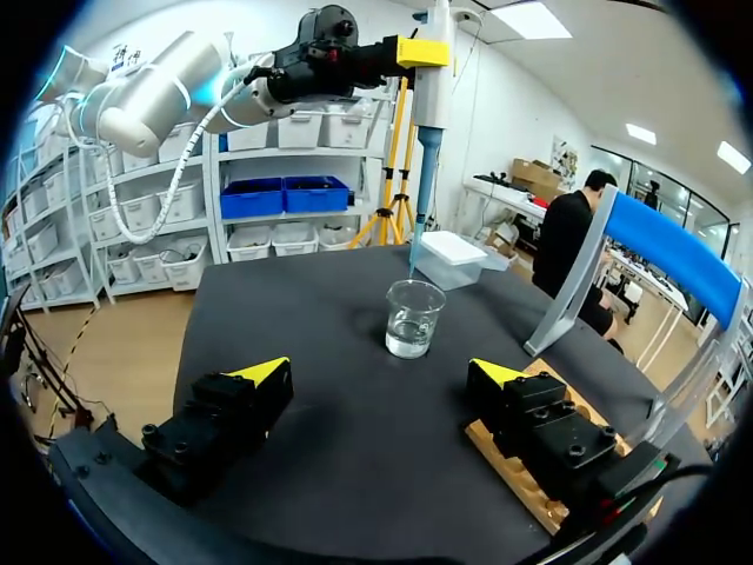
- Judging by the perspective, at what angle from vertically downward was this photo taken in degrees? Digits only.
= 58
